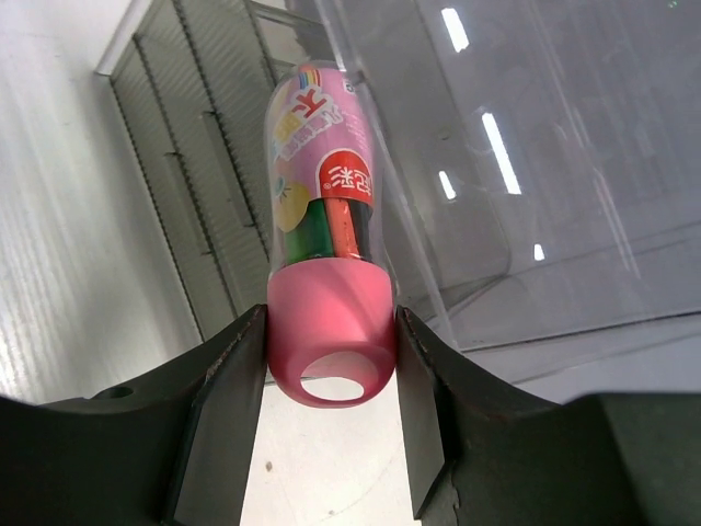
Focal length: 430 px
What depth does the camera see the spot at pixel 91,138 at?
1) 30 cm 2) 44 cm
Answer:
1
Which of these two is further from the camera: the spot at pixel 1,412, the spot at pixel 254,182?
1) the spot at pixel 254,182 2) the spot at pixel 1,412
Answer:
1
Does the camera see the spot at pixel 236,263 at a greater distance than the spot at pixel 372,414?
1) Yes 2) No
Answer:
2
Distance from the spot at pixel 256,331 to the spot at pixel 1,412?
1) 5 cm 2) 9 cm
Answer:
2
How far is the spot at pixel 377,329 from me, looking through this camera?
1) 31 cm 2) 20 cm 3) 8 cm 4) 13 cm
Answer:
4
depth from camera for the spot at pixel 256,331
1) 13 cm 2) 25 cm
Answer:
1
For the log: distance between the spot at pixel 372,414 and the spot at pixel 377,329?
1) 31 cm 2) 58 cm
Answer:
1
